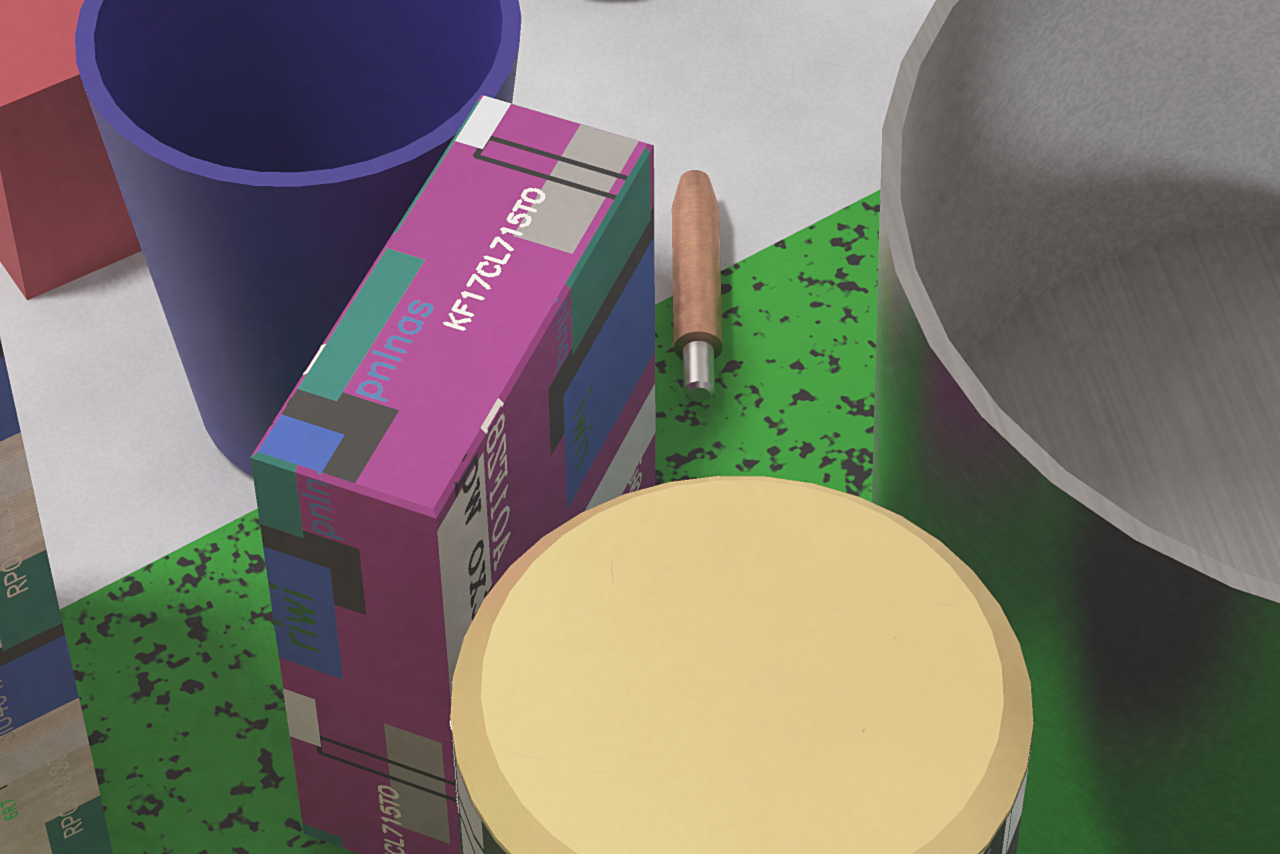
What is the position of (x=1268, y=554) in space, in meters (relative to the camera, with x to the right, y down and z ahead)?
(0.106, 0.021, 0.590)

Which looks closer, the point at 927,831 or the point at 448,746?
the point at 927,831

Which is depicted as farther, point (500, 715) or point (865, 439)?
point (865, 439)

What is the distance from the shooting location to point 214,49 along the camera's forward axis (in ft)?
1.932

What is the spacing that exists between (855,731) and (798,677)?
1.1cm

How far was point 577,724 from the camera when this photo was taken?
0.438 meters

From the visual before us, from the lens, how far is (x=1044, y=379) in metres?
0.615

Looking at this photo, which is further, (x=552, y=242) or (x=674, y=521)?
(x=552, y=242)

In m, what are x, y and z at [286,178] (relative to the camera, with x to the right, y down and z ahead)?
(-0.054, -0.038, 0.532)

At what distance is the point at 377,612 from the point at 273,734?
3.01 inches

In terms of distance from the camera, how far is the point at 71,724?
51.0cm

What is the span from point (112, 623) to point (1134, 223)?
19.5cm

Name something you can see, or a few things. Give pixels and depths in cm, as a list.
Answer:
- cup (277, 110): 60.3 cm

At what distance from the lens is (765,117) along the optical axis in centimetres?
66.6

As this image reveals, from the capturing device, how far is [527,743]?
17.17 inches

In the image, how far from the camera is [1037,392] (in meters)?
0.613

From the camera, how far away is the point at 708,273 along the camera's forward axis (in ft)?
2.055

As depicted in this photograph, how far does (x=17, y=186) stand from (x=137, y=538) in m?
0.067
